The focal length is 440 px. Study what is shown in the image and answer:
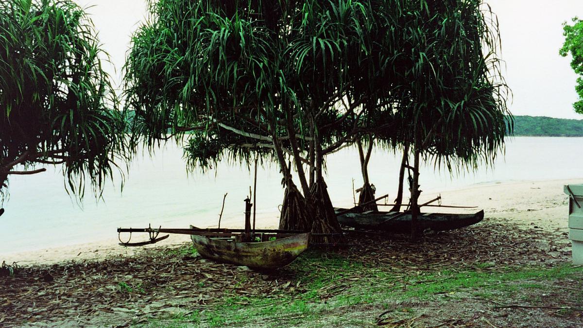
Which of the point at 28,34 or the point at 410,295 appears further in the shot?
the point at 28,34

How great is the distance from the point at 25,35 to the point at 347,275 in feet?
12.6

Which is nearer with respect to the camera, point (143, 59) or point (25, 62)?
point (25, 62)

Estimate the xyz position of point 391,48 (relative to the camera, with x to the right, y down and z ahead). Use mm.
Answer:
(1092, -1264, 4820)

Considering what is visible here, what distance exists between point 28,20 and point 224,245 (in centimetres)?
291

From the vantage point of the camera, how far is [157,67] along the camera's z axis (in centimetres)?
500

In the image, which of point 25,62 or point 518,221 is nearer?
point 25,62

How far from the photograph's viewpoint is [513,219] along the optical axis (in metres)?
8.31

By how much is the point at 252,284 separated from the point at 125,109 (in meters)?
2.55

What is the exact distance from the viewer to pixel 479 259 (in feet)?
17.0

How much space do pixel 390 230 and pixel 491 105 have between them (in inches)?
101

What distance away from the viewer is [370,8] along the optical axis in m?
4.61

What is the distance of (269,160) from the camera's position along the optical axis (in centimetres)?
816

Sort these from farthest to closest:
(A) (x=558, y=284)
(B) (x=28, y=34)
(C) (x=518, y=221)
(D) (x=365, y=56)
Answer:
(C) (x=518, y=221)
(D) (x=365, y=56)
(B) (x=28, y=34)
(A) (x=558, y=284)

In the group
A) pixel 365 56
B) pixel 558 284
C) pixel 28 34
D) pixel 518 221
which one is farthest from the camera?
pixel 518 221

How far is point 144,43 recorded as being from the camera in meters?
5.22

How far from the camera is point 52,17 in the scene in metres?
4.29

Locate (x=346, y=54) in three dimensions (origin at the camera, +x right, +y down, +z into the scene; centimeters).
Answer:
(55, -110, 442)

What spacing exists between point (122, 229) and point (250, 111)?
2068mm

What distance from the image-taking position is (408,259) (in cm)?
531

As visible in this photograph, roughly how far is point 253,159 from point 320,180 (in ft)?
8.91

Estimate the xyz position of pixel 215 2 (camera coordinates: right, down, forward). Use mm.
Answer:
(-802, -1718, 4680)

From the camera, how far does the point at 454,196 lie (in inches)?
672
